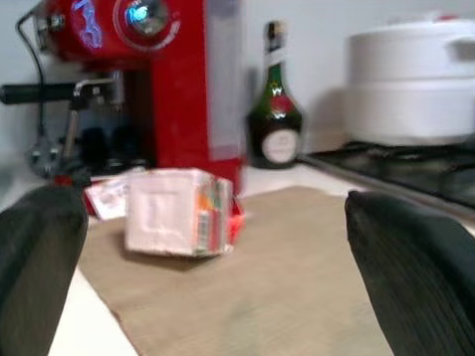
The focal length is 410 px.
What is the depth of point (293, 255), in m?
0.35
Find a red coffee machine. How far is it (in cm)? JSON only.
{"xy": [156, 39], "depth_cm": 47.1}
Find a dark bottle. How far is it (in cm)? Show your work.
Pixel: (274, 121)
Opposite edges: (274, 22), (274, 168)
Size in pixels = 168 - 22 = 146 px
Actual size ≈ 23.6 cm
Depth = focal length × actual size / size in pixels = 410 × 23.6 / 146 = 66.3 cm
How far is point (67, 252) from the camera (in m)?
0.09
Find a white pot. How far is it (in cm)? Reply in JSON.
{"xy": [417, 91], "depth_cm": 56.3}
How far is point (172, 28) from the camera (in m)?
0.47
